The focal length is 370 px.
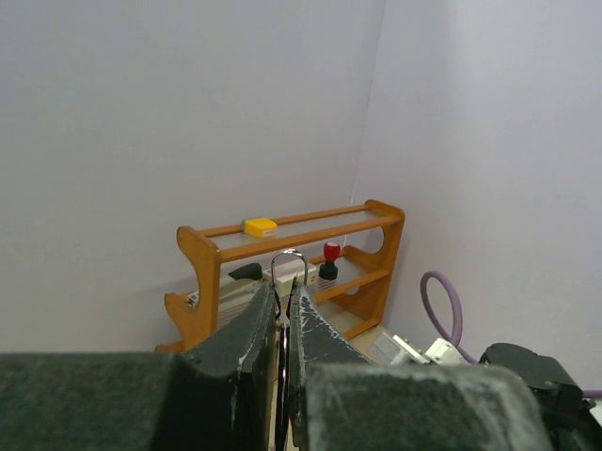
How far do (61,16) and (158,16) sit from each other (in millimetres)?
127

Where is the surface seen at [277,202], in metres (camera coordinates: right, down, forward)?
(-0.062, -0.059, 0.817)

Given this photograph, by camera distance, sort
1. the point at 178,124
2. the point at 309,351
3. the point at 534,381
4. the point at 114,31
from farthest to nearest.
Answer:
the point at 178,124 → the point at 114,31 → the point at 534,381 → the point at 309,351

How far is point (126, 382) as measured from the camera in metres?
0.03

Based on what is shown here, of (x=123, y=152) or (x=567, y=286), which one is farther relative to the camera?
(x=567, y=286)

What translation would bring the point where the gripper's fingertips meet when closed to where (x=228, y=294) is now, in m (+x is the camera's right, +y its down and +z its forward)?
(-0.126, 0.089, 0.484)

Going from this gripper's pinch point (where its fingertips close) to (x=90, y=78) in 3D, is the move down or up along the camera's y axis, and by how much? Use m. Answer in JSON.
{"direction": "up", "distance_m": 0.235}

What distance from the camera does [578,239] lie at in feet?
2.12

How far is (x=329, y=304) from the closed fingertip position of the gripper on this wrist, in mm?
861

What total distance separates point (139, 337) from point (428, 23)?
877mm

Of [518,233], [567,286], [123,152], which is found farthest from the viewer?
[518,233]

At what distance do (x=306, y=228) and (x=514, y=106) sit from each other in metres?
0.46

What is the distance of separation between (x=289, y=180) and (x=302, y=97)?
18.1cm

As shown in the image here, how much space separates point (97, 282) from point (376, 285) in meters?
0.60

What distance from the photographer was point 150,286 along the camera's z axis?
2.175 feet

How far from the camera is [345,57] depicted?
0.83 meters

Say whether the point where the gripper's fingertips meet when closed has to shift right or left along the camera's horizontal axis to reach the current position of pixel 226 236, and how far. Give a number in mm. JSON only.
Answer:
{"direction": "left", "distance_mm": 120}

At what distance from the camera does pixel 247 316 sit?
0.338ft

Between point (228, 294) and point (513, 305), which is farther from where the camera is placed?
point (513, 305)

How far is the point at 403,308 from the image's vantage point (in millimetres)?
931

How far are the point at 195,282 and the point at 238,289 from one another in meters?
0.13

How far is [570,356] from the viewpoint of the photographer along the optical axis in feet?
2.22

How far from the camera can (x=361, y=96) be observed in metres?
0.90

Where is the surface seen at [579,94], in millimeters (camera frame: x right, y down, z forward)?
(469, -230, 619)

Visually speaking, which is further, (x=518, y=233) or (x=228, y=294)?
(x=518, y=233)

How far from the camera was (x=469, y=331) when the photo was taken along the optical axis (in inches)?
31.87

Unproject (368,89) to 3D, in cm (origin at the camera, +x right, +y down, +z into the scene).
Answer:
(15.7, -34.9, 91.4)
